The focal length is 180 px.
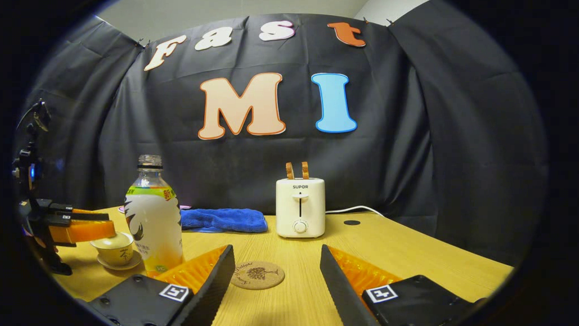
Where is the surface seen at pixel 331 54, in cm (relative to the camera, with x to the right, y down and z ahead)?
(24.9, -70.5, 84.1)

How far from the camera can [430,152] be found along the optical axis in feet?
2.522

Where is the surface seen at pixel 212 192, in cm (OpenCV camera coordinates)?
(-37.8, 16.5, 82.3)

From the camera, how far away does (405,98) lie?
0.817 m

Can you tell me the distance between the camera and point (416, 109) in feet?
2.589

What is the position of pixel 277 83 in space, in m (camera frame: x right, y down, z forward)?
(-0.052, -0.442, 0.802)

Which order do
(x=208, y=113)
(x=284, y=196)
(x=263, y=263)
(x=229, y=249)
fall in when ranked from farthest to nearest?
(x=208, y=113), (x=284, y=196), (x=263, y=263), (x=229, y=249)

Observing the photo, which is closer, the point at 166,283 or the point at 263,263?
the point at 166,283

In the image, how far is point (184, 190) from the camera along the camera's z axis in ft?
2.705

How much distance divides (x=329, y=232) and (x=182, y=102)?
3.210 ft

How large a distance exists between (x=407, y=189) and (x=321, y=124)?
0.588 m

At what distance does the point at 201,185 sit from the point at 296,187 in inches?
23.21

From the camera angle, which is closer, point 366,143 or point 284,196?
point 284,196

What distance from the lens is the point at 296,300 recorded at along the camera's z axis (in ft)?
0.600

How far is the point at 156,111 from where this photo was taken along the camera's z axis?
2.691 ft

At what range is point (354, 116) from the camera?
0.829 metres

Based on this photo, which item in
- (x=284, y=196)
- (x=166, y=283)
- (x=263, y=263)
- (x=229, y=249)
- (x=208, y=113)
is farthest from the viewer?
(x=208, y=113)

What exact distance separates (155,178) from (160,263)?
11.0 centimetres

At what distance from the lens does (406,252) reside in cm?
29.3

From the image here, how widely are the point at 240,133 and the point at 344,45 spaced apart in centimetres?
87.6

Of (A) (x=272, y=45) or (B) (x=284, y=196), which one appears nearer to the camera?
(B) (x=284, y=196)

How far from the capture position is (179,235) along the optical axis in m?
0.165

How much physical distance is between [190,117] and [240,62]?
0.428 meters
